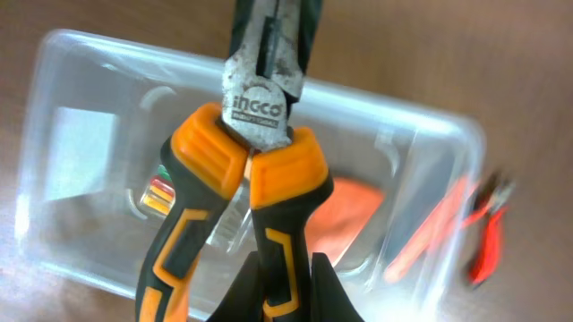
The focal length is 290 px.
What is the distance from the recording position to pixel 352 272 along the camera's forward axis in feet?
0.996

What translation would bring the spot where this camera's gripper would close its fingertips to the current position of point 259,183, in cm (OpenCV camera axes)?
(-0.6, -2.9, -1.9)

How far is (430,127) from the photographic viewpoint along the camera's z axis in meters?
0.285

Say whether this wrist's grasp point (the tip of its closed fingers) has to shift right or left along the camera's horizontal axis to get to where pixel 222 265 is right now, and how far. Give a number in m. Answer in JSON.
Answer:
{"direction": "left", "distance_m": 0.067}

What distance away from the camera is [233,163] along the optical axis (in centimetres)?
7.6

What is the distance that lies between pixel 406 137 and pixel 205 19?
24.0cm

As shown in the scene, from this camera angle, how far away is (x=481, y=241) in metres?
0.287

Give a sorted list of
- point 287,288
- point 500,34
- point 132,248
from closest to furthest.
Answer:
point 287,288
point 500,34
point 132,248

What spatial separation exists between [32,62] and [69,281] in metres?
0.259

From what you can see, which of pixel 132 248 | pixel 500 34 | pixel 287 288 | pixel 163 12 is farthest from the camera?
pixel 132 248

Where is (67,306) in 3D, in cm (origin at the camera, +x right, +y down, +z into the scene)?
(-26.0, 17.6, 34.5)

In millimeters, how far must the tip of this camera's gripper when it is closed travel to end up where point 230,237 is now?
234

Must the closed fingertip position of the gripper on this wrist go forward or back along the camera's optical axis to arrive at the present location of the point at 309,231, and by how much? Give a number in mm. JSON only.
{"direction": "forward", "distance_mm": 208}

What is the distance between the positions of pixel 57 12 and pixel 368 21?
339mm

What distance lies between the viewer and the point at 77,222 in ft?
1.101

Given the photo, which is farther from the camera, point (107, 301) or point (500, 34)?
point (107, 301)

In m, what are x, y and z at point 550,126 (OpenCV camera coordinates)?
(0.252, -0.032, 0.272)

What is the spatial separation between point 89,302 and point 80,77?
10.23 inches

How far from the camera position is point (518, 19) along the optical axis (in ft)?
0.883

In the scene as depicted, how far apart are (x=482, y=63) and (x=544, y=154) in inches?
4.14

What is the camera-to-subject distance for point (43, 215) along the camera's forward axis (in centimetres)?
33.5

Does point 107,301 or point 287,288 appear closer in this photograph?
point 287,288

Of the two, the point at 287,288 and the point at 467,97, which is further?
the point at 467,97

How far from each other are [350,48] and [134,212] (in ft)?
0.959

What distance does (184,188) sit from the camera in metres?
0.078

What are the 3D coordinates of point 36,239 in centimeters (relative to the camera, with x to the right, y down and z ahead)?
(-29.5, 9.5, 34.3)

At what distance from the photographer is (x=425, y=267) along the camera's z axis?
0.295m
